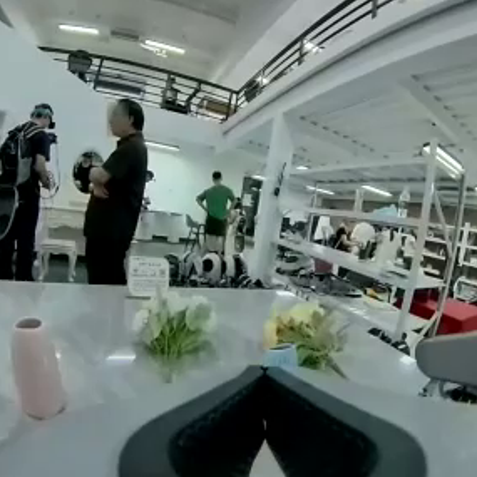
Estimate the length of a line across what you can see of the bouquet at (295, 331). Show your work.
Physical size ~ 16.2 cm
Edge pixels: (265, 324), (343, 343)
Size in pixels = sqrt((343 - 265)**2 + (343 - 324)**2) = 80 px
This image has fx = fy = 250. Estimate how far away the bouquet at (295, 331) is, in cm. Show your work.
Distance = focal length * physical size / size in pixels = 250 * 16.2 / 80 = 50.6 cm
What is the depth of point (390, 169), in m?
2.042
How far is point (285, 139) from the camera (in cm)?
318.1
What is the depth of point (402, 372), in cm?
48.2
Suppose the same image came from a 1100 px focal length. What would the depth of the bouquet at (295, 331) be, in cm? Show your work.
Distance = focal length * physical size / size in pixels = 1100 * 16.2 / 80 = 222.8 cm
